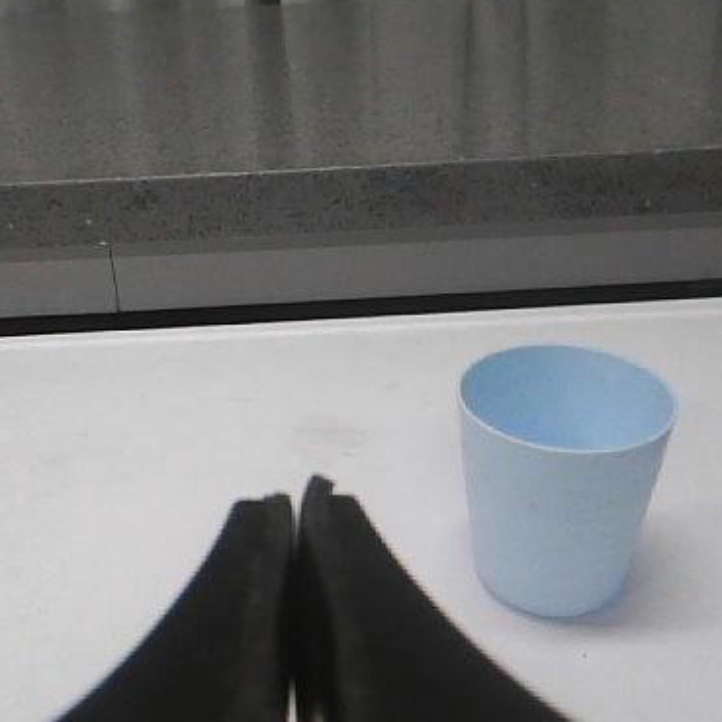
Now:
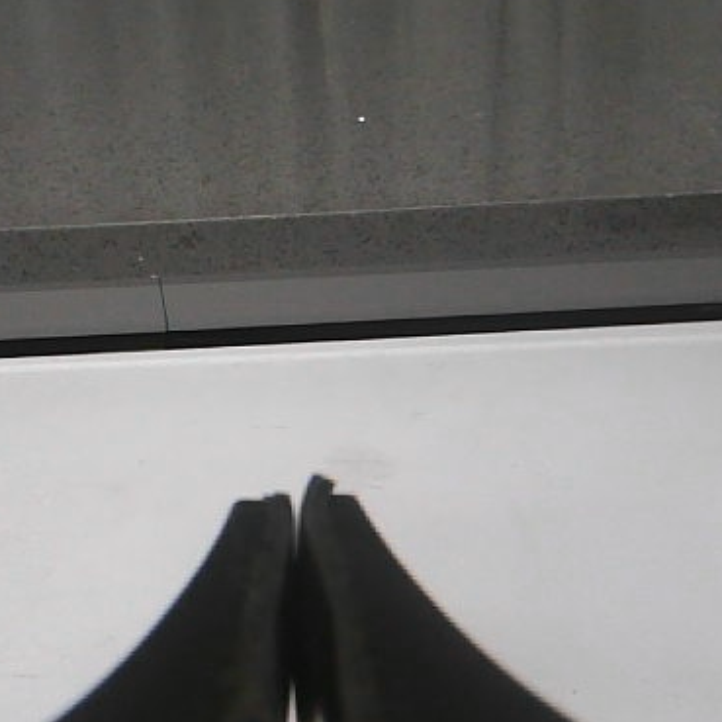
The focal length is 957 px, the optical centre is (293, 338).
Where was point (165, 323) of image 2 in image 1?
[115, 303]
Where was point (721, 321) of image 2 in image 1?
[714, 298]
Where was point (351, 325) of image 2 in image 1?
[318, 304]
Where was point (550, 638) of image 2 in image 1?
[553, 598]
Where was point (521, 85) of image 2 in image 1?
[493, 74]
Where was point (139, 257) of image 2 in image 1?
[87, 221]
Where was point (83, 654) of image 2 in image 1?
[2, 626]
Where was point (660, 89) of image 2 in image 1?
[636, 75]
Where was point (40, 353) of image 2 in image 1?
out of view
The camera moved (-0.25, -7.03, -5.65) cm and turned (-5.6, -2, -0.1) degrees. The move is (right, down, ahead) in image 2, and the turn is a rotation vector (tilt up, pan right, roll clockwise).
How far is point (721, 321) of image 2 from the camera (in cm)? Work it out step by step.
Match in image 1: (714, 298)
Lens distortion: small
With the camera's turn undone = (714, 298) rotated by (5.6, 2, 0.1) degrees = (759, 203)
Parallax in y = 203 - 321 = -118 px
Pixels from centre = 203 - 338 = -135 px
Depth = (focal length * move down - pixels from centre * move ahead) / parallax = (957 * (-7.03) - (-135) * (-5.65)) / (-118) = (-6727.71 - 762.75) / (-118) = -7490.46 / (-118) = 63.5 cm
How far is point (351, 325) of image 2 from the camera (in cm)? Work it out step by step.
Match in image 1: (318, 304)
Lens distortion: small
With the camera's turn undone = (318, 304) rotated by (5.6, 2, 0.1) degrees = (352, 210)
Parallax in y = 210 - 325 = -115 px
Pixels from centre = 210 - 338 = -128 px
Depth = (focal length * move down - pixels from centre * move ahead) / parallax = (957 * (-7.03) - (-128) * (-5.65)) / (-115) = (-6727.71 - 723.2) / (-115) = -7450.91 / (-115) = 64.8 cm
